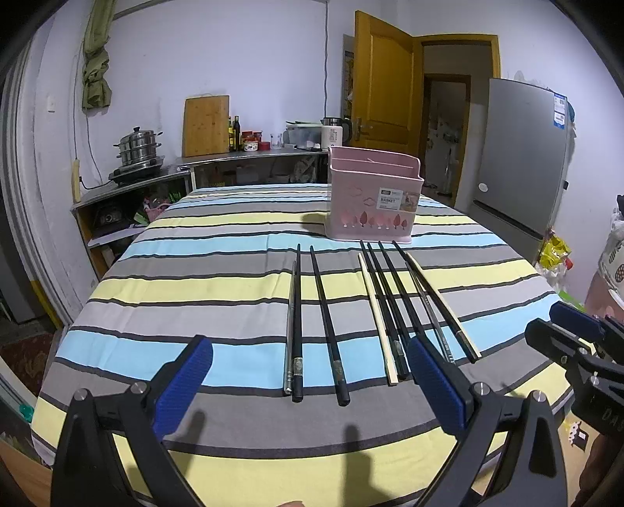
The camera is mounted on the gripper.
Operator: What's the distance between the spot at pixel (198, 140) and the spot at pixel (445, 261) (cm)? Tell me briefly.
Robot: Just about 162.9 centimeters.
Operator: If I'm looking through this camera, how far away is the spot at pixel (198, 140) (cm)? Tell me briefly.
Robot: Somewhere near 133.6 centimeters.
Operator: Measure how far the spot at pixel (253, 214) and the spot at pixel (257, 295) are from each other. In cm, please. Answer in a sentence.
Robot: I get 24.1 centimeters.
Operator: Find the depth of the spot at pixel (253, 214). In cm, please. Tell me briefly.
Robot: 44.9 centimeters from the camera.
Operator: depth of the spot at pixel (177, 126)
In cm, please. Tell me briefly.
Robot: Maybe 125.0 centimeters.
